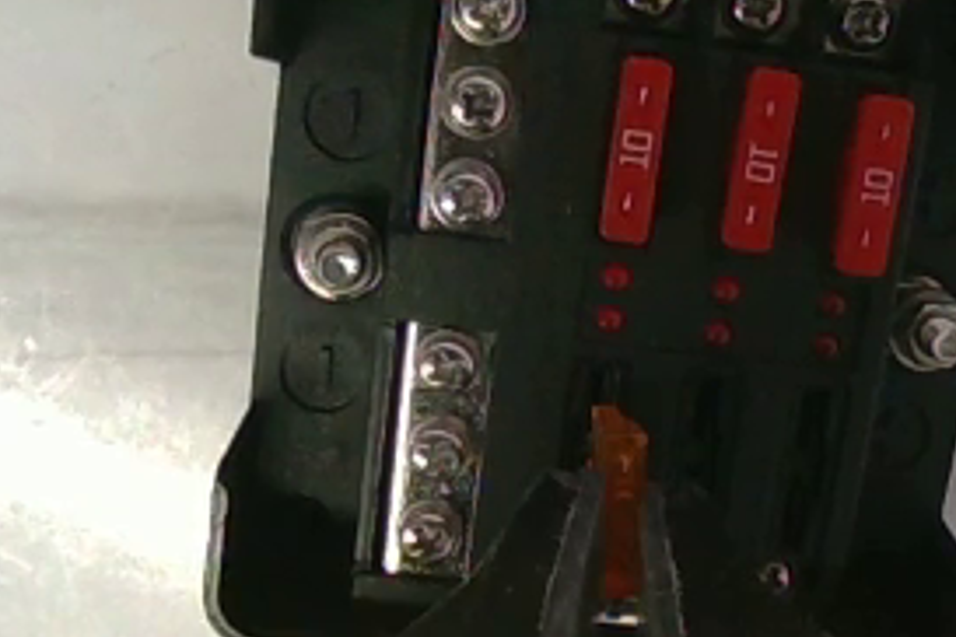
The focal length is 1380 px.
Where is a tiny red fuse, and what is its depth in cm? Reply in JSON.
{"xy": [870, 194], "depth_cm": 15.1}
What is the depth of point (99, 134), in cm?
16.9
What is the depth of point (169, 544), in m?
0.181
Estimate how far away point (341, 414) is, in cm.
15.3
